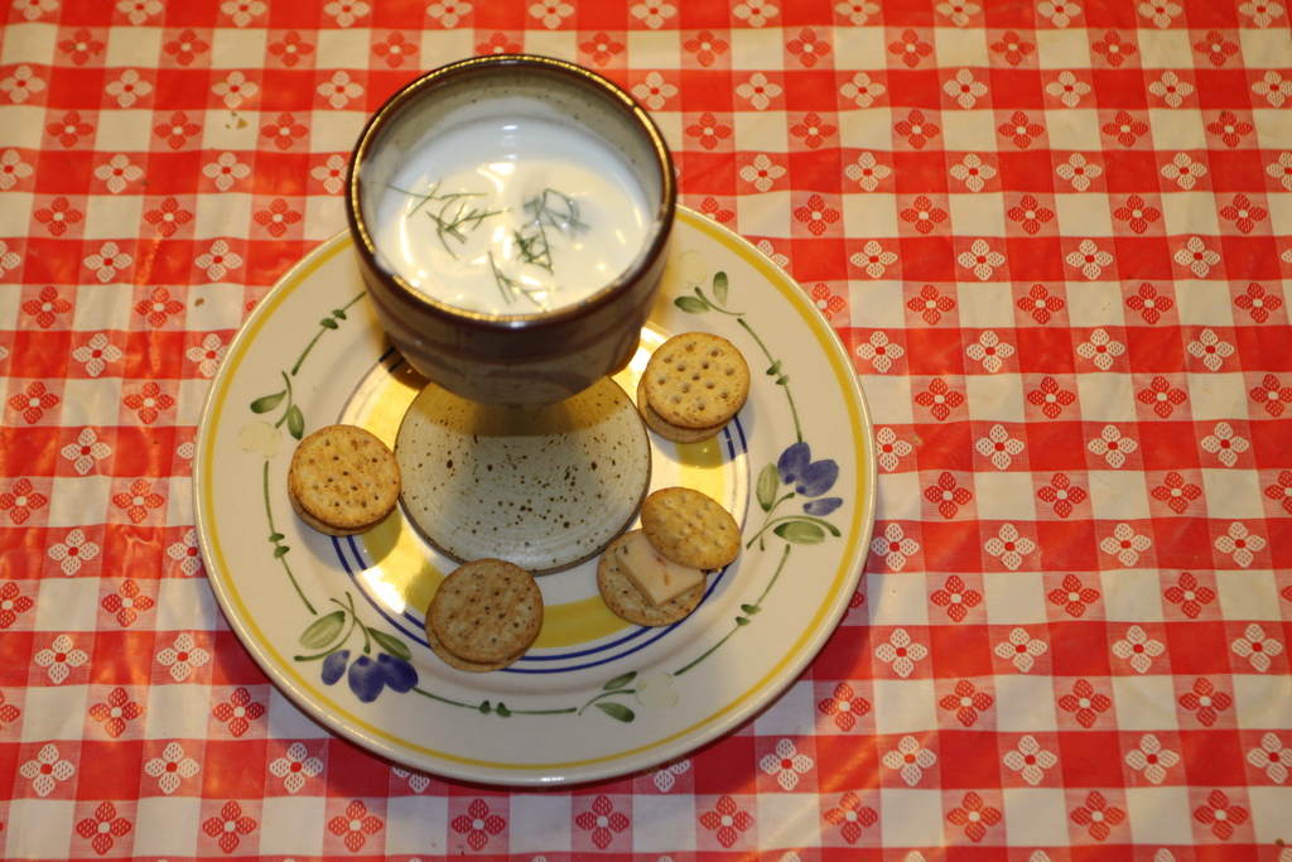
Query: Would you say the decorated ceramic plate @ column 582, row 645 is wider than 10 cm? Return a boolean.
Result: True
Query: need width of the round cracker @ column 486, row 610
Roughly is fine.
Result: Roughly 5 cm
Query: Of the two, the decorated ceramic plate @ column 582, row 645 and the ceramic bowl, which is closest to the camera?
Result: The ceramic bowl
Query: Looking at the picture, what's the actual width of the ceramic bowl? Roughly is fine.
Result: Roughly 10 cm
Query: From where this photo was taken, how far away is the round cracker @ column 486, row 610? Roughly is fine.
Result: Roughly 64 cm
